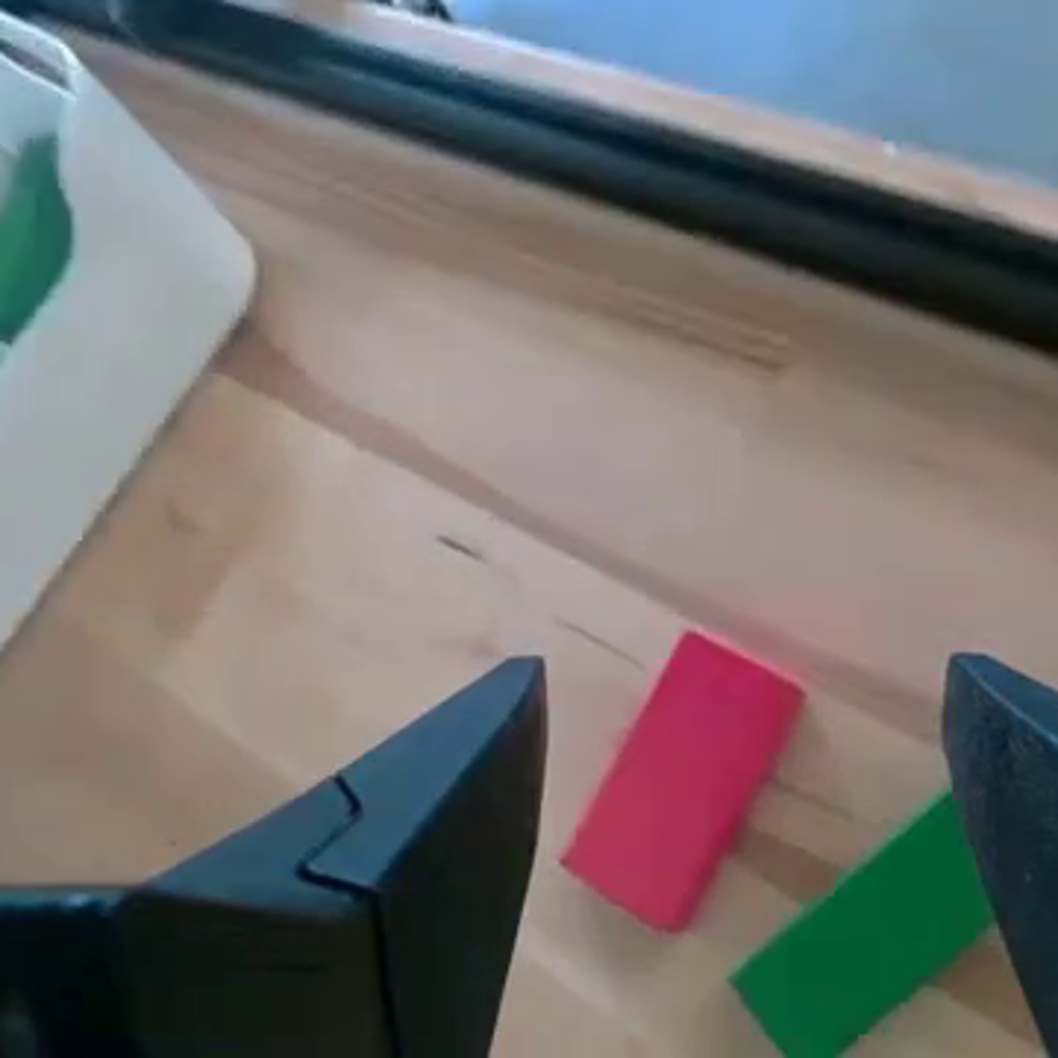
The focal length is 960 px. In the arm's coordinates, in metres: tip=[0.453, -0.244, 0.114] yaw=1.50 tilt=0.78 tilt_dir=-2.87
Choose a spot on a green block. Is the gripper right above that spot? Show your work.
Green block: at (903, 912)
Spot straight below the gripper: (877, 791)
Gap right in the image ≈ 0.005 m
Gap up in the image ≈ -0.025 m
Image right, in the arm's axes = (cos(yaw), sin(yaw)) = (cos(1.50), sin(1.50)) = (0.071, 0.997)
Image up, in the arm's axes = (-sin(yaw), cos(yaw)) = (-0.997, 0.071)
Move = gap right * image right + gap up * image up = 0.005 * (0.071, 0.997) + (-0.025) * (-0.997, 0.071) = (0.025, 0.003) m
New position = tip + move = (0.453, -0.244) + (0.025, 0.003) = (0.478, -0.241) m
Length of the move = sqrt(0.025^2 + 0.003^2) = 0.025 m
Lined up (within 0.02 m)? 0.025 >= 0.02, so no
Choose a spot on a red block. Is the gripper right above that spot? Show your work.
Red block: at (700, 747)
Spot straight below the gripper: (877, 791)
Gap right in the image ≈ -0.037 m
Gap up in the image ≈ 0.009 m
Image right, in the arm's axes = (cos(yaw), sin(yaw)) = (cos(1.50), sin(1.50)) = (0.071, 0.997)
Image up, in the arm's axes = (-sin(yaw), cos(yaw)) = (-0.997, 0.071)
Move = gap right * image right + gap up * image up = -0.037 * (0.071, 0.997) + 0.009 * (-0.997, 0.071) = (-0.012, -0.036) m
New position = tip + move = (0.453, -0.244) + (-0.012, -0.036) = (0.441, -0.280) m
Length of the move = sqrt((-0.012)^2 + (-0.036)^2) = 0.038 m
Lined up (within 0.02 m)? 0.038 >= 0.02, so no
